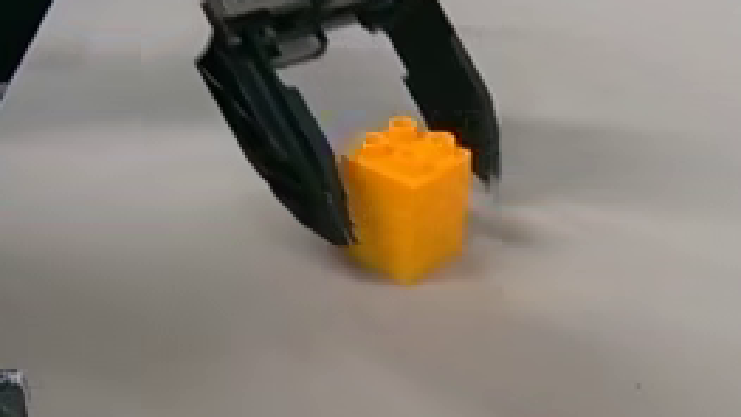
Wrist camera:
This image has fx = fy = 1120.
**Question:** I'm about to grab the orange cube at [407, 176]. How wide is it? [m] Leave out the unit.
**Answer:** 0.037

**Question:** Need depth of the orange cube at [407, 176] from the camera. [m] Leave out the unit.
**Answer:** 0.324

